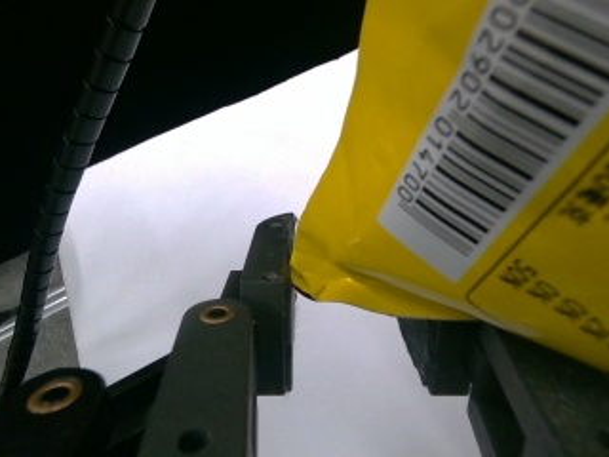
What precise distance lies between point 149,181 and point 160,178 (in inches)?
0.39

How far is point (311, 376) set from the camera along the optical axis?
21.3 cm

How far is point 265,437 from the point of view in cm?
19.8

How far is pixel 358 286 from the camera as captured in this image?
72mm

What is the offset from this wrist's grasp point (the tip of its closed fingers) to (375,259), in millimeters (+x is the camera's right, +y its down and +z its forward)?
(0, -2, -48)

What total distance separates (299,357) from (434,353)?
0.500 ft

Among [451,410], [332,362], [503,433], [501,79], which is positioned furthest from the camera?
[332,362]

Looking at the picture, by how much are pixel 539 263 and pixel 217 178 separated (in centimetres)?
31.3

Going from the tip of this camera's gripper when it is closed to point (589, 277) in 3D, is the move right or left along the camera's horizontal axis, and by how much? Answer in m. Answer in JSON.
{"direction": "right", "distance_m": 0.022}

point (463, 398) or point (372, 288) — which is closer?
point (372, 288)

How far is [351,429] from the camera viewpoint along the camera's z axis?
192mm

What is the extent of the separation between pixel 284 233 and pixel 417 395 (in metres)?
0.139

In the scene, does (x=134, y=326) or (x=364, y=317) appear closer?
(x=364, y=317)

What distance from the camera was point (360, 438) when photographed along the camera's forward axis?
18.8 centimetres

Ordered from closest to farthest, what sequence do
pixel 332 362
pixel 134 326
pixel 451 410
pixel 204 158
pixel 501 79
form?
pixel 501 79, pixel 451 410, pixel 332 362, pixel 134 326, pixel 204 158

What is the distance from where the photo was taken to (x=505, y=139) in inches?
1.81

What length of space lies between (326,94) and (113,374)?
0.989 feet

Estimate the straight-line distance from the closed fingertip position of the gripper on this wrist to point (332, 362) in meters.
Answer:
0.121

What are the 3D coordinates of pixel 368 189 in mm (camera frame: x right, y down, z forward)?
(10, -6, 61)

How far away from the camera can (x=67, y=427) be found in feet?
0.174

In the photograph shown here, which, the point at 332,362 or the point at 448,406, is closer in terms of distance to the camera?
the point at 448,406

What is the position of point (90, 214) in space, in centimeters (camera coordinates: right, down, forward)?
(-17.6, -1.2, 34.3)

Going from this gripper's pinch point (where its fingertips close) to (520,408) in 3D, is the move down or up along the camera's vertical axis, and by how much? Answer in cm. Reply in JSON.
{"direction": "down", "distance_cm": 1.8}

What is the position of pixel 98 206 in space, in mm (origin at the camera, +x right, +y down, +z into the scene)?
(-172, -18, 348)

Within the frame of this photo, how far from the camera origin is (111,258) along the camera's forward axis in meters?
0.304

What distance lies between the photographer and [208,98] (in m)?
0.918
